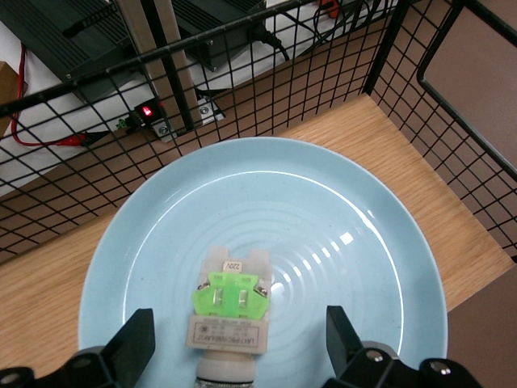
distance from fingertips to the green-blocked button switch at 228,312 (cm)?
1.9
